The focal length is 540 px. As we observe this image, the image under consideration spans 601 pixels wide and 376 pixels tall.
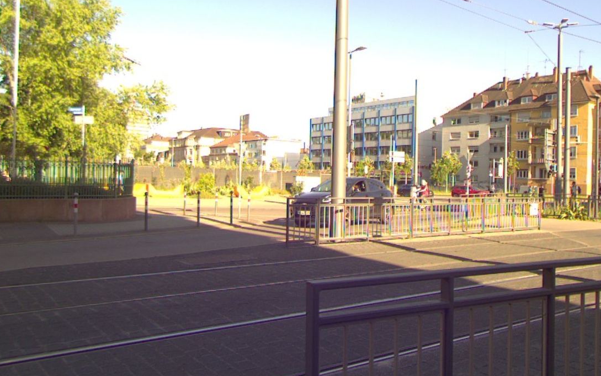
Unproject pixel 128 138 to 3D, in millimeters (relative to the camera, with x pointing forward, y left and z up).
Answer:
(58038, 18315, 5114)

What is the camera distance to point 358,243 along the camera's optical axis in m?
11.1

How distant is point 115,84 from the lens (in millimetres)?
56704

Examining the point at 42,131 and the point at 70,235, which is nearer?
the point at 70,235

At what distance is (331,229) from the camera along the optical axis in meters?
11.9

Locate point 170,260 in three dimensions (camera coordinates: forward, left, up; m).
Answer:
(8.58, 2.04, -1.09)

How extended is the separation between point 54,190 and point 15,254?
7196mm

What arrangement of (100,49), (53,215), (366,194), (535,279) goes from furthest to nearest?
(100,49) → (53,215) → (366,194) → (535,279)

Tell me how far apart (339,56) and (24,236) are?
7.95 meters

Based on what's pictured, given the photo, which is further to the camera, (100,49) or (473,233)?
(100,49)

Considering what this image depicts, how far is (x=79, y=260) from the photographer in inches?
326

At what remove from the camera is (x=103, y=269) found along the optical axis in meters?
7.72

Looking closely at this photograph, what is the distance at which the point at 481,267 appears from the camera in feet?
28.0

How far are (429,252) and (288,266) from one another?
3253mm

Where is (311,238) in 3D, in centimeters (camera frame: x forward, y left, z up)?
(1157, -23, -103)

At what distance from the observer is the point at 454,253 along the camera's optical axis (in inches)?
403

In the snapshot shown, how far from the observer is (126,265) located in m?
8.04

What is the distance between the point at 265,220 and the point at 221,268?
31.2ft

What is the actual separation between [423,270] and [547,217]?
13.9m

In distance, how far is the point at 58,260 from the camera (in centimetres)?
898

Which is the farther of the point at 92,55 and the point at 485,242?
the point at 92,55

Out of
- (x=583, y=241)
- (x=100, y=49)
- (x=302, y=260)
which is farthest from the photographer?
(x=100, y=49)

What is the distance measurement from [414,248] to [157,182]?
39414 millimetres
